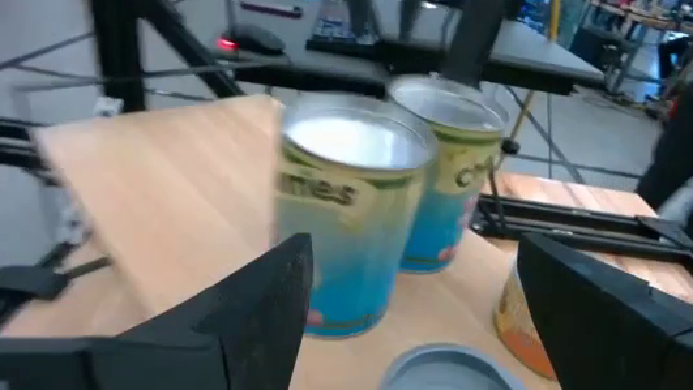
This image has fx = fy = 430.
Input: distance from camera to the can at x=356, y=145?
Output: About 16.4 cm from the camera.
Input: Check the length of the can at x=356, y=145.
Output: 11.3 cm or so.
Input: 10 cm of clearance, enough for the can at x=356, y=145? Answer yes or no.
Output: yes
